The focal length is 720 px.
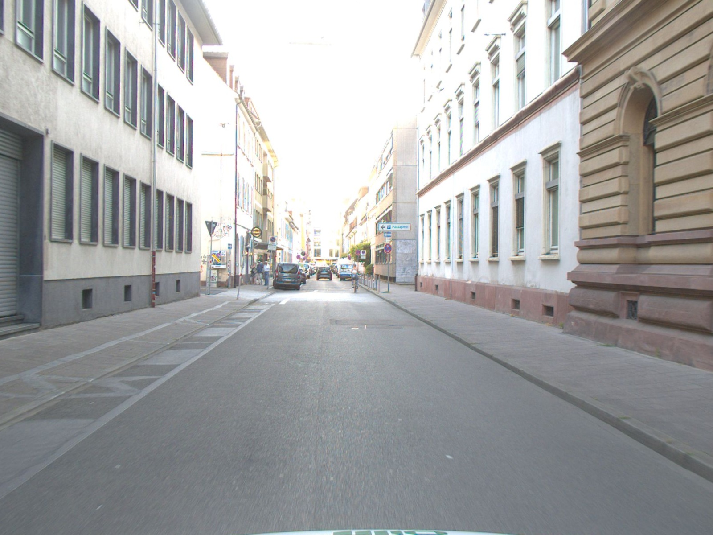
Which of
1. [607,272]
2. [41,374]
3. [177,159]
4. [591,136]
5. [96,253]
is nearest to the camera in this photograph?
[41,374]

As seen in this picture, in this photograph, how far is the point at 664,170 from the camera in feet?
39.0

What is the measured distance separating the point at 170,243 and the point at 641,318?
63.1 feet

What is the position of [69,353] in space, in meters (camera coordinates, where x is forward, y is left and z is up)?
(12.45, 4.97, -1.42)

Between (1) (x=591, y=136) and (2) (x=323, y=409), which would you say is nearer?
(2) (x=323, y=409)

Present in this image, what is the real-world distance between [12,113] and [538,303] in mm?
13264

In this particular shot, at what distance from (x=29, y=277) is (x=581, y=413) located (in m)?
11.4

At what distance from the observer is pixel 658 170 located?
12041mm

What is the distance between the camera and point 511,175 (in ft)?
72.9

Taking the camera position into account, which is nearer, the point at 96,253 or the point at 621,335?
the point at 621,335

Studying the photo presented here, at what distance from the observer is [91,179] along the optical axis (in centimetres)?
1822

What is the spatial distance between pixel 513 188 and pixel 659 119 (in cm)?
1016

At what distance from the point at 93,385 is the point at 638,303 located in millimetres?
9185

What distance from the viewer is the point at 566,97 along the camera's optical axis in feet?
56.6

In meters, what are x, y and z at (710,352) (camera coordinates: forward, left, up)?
(10.04, -4.93, -1.13)

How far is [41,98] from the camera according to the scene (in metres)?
14.6

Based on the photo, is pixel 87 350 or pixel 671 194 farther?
pixel 87 350

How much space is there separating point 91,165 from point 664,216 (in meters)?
13.5

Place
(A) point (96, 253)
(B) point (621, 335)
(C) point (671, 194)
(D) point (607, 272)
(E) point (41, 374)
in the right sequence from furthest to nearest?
(A) point (96, 253) → (D) point (607, 272) → (B) point (621, 335) → (C) point (671, 194) → (E) point (41, 374)

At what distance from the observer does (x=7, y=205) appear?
1407 centimetres

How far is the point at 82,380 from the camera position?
33.3 feet

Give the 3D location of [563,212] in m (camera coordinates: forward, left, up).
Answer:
(17.36, -4.99, 1.26)

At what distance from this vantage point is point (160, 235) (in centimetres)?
2572
